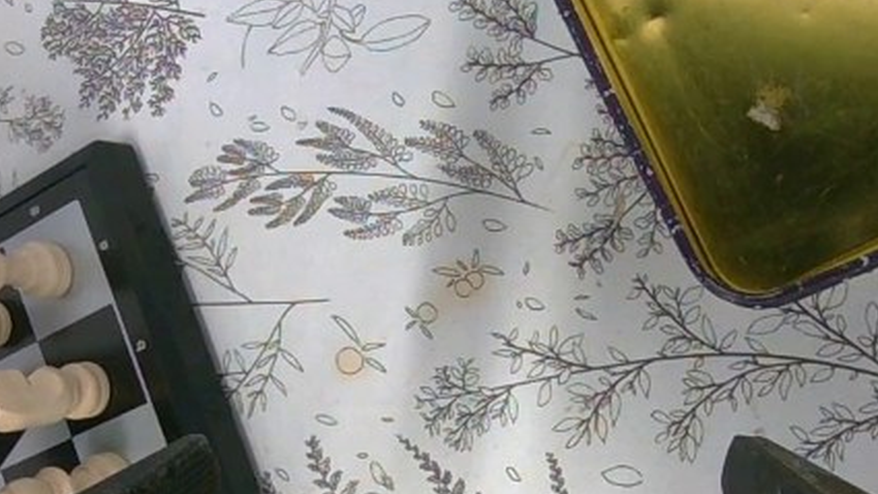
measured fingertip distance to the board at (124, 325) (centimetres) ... 15.4
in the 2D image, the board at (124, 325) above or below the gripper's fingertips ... above
